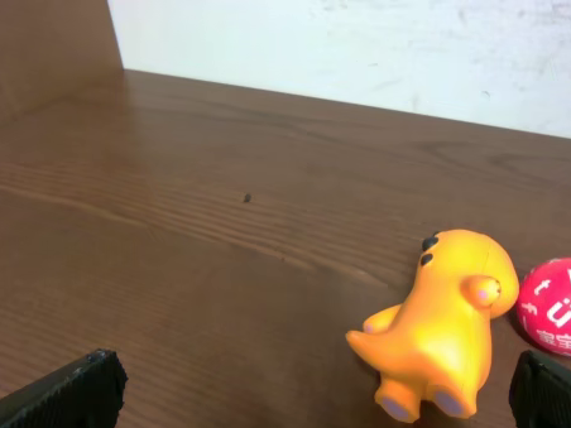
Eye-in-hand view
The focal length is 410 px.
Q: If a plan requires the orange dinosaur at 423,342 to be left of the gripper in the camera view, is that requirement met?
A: no
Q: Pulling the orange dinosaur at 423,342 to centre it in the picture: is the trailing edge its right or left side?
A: right
